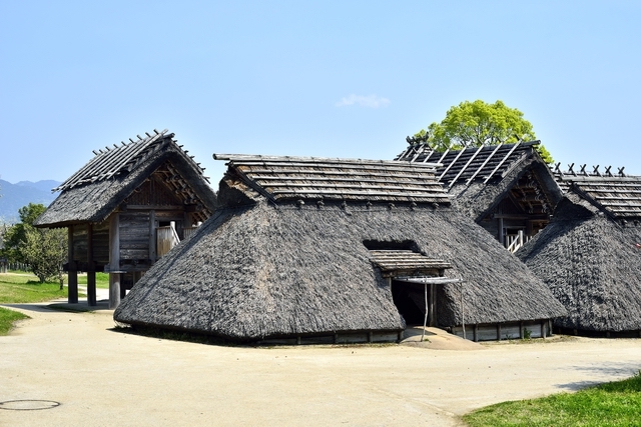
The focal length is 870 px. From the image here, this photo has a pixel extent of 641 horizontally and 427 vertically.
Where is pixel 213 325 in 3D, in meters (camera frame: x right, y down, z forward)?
(-2.54, 2.67, 20.67)

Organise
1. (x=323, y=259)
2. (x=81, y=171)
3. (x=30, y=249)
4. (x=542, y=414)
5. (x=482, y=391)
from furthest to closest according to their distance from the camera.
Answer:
(x=30, y=249) > (x=81, y=171) > (x=323, y=259) > (x=482, y=391) > (x=542, y=414)

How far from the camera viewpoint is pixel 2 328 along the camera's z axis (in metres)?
23.1

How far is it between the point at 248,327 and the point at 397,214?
7.81 m

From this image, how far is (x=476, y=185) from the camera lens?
3444 cm

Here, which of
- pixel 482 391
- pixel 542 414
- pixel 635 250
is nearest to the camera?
pixel 542 414

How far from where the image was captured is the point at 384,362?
60.6 feet

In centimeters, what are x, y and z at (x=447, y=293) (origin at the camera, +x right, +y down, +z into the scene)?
(353, 223, 2412)

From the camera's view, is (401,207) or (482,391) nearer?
(482,391)

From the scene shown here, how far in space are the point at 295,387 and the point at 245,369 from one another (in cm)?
231

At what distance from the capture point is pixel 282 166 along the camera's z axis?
85.7 ft

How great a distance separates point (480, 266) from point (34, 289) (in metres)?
26.5

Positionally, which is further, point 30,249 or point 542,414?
point 30,249

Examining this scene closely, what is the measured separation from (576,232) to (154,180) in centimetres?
1580

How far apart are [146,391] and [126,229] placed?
19.5 m

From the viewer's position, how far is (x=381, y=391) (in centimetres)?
1433

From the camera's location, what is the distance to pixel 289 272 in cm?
2205

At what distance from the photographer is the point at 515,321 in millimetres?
25125

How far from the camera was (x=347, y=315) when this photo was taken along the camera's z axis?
71.1ft

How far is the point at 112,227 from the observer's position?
107ft

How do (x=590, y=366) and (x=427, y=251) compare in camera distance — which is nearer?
(x=590, y=366)

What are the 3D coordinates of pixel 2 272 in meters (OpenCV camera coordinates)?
(-25.06, 4.66, 68.31)

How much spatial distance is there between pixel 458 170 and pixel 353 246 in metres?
13.3
